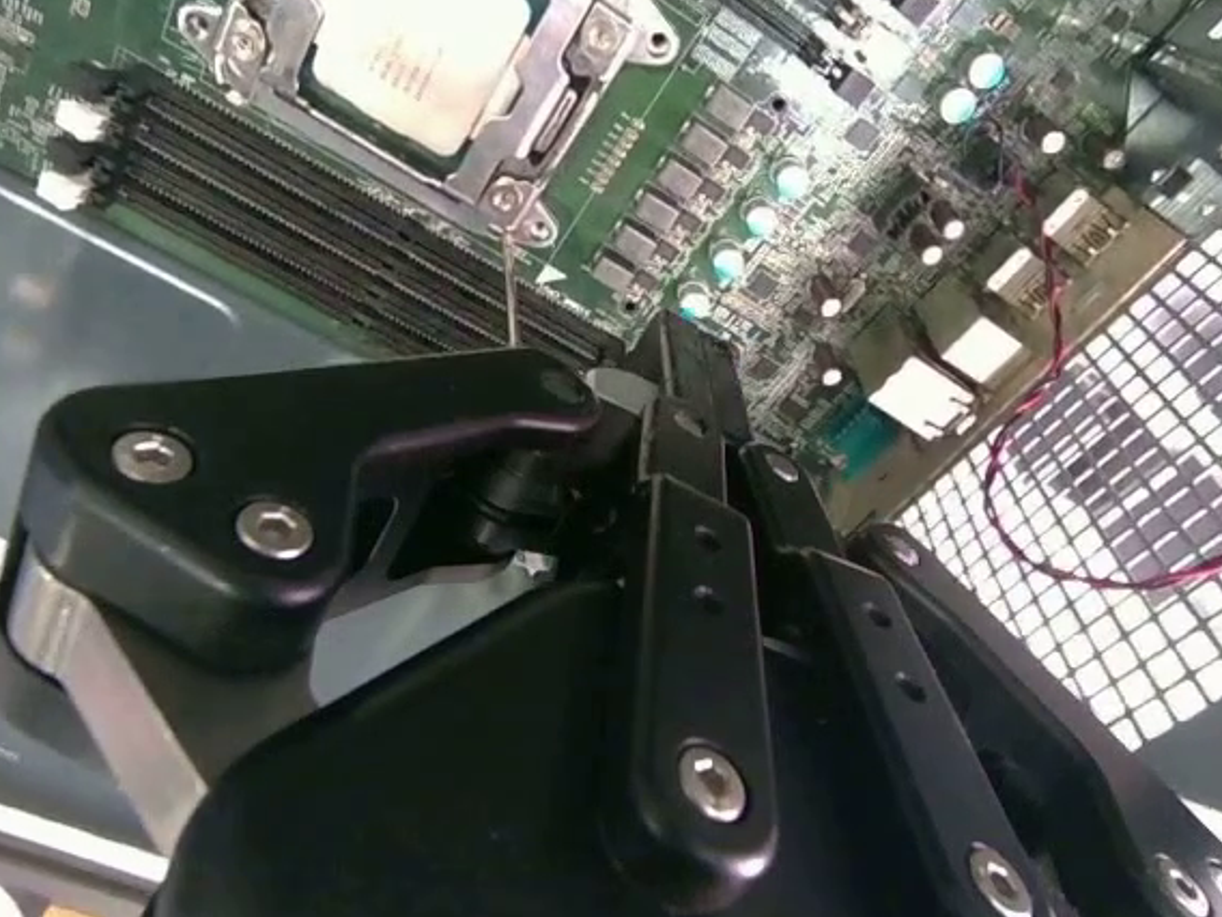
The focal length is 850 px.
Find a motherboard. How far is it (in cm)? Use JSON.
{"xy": [766, 119], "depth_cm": 21.0}
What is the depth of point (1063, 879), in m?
0.083
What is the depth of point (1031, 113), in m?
0.207
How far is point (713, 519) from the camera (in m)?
0.096
